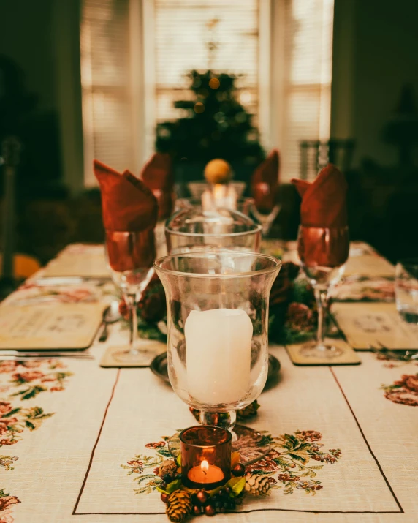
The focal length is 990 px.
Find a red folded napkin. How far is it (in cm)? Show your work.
Position in the image: (127, 219)
Edge pixels: (112, 169), (137, 267)
Size in the image = sqrt((137 - 112)^2 + (267 - 169)^2) = 101 px
Physical size: about 17.2 cm
Distance from the camera = focal length * physical size / size in the image = 990 * 17.2 / 101 = 168.6 cm
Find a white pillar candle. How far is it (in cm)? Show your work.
Position in the image: (218, 355)
Edge pixels: (218, 403), (219, 309)
Size in the image = sqrt((219 - 218)^2 + (403 - 309)^2) = 94 px
Physical size: about 12.5 cm
Distance from the camera = focal length * physical size / size in the image = 990 * 12.5 / 94 = 131.6 cm
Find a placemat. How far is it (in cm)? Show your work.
Position in the image: (373, 325)
Edge pixels: (331, 311), (417, 340)
Size in the image = sqrt((417 - 331)^2 + (340 - 311)^2) = 91 px
Physical size: about 17.8 cm
Distance from the camera = focal length * physical size / size in the image = 990 * 17.8 / 91 = 193.6 cm
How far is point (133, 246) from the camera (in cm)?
168.9
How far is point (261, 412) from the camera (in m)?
1.490
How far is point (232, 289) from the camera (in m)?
1.319
